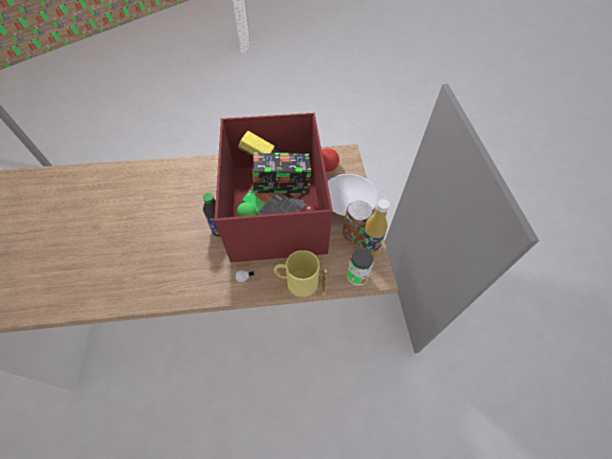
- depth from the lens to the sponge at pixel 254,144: 104.0 cm
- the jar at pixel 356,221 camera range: 97.8 cm
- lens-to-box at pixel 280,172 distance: 94.1 cm
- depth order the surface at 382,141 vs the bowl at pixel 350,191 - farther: the surface at 382,141
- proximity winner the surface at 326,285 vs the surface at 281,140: the surface at 326,285
